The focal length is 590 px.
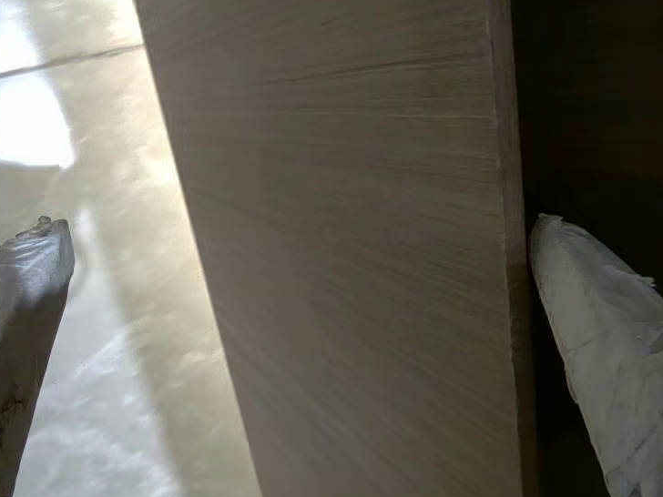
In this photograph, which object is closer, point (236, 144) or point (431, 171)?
point (431, 171)

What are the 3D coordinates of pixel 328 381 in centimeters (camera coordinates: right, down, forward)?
(-0.2, 4.6, 20.3)

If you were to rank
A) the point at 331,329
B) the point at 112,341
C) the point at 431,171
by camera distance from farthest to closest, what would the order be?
the point at 112,341, the point at 331,329, the point at 431,171

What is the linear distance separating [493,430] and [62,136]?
447mm

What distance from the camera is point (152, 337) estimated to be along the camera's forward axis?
0.553m

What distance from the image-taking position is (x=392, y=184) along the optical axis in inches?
5.60

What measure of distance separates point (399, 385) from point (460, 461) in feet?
0.081

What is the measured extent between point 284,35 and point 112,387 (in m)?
0.479

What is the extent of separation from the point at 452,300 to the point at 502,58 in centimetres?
5.2

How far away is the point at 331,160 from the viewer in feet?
0.526

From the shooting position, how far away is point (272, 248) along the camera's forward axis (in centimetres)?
20.8

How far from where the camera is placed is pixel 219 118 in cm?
21.5

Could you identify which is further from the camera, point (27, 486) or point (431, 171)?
point (27, 486)

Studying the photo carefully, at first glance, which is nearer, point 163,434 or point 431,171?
point 431,171

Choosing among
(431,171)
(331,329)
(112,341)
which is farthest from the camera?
(112,341)

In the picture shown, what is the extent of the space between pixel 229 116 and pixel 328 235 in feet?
0.213

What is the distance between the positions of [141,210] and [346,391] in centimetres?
37.8

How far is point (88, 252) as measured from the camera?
1.677 ft

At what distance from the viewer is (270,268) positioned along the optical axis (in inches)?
8.47

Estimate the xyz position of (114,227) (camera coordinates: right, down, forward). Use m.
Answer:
(-0.196, -0.020, 0.511)

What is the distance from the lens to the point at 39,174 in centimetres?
47.5

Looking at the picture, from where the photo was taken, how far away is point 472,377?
0.140m

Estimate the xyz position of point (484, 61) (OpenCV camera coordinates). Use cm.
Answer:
(2.7, -3.4, 11.3)
